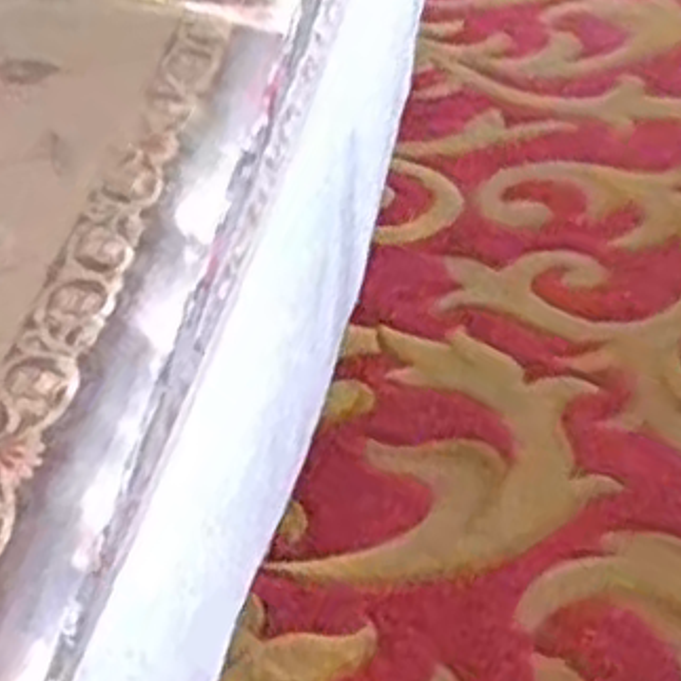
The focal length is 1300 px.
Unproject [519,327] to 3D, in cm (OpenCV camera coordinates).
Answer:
(24.8, -1.8, 179.4)

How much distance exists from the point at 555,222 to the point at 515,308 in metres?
0.17

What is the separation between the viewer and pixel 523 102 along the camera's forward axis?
90.25 inches

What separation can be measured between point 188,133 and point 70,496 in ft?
0.68

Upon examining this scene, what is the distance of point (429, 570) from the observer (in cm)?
144.2

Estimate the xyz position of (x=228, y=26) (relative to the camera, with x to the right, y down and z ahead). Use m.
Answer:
(-0.054, -0.153, 0.635)

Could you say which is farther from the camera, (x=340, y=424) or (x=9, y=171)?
(x=340, y=424)

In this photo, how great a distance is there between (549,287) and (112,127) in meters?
1.36

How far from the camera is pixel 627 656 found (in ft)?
4.33

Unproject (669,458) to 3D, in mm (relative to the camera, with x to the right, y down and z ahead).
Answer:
(387, 139, 1521)

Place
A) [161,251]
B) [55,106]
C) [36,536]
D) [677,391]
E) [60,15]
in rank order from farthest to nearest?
[677,391], [60,15], [55,106], [161,251], [36,536]

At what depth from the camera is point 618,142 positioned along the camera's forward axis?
2.36m

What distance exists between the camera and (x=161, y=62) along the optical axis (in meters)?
0.60

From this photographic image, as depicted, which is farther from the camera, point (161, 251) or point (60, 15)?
point (60, 15)

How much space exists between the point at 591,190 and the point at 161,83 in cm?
143.4

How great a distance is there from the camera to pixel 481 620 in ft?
4.40

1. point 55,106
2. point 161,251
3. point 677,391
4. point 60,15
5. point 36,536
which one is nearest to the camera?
point 36,536

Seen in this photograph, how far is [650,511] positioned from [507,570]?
19.4 centimetres

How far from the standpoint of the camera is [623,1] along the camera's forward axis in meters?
2.66

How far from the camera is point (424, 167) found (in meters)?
2.10

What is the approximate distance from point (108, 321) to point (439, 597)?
3.221ft

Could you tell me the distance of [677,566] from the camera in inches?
54.97
